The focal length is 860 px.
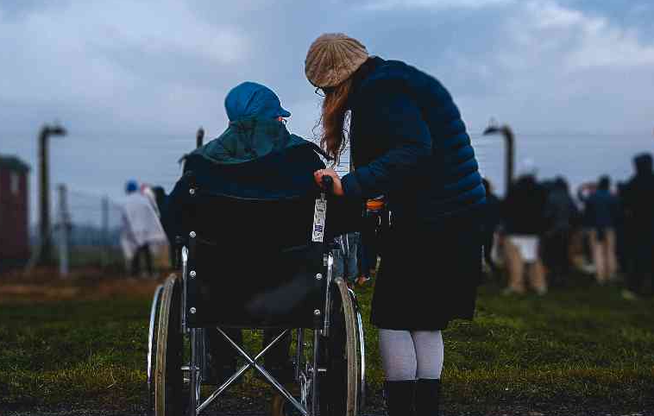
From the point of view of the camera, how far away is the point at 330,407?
11.0ft

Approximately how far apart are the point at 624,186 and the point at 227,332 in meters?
9.54

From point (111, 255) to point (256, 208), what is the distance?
51.2 feet

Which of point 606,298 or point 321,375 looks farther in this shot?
point 606,298

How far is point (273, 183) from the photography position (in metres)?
3.25

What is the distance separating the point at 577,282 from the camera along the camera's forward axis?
15496 mm

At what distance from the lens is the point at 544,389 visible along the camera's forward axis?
4782 mm

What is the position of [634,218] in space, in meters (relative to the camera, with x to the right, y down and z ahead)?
(4.23, 0.15, 12.04)

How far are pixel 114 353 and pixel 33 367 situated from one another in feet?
1.69

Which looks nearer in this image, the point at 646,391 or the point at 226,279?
the point at 226,279

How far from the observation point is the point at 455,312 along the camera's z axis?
12.1 feet

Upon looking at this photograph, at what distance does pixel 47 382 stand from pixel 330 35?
8.45ft

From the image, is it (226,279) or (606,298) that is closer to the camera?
(226,279)

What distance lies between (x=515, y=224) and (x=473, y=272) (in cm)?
891

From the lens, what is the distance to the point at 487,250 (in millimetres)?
4200

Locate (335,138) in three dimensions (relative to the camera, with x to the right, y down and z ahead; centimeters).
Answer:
(3, -30, 368)

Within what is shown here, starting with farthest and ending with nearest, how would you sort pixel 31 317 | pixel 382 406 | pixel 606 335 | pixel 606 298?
1. pixel 606 298
2. pixel 31 317
3. pixel 606 335
4. pixel 382 406

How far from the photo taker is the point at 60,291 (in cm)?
1275

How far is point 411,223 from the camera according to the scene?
360 cm

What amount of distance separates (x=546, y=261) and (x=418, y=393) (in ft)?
38.6

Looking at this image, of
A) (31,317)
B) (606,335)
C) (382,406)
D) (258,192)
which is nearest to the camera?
(258,192)

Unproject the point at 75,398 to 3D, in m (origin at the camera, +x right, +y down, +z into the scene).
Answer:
(-1.35, 1.02, 4.55)

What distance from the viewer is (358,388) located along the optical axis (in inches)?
124
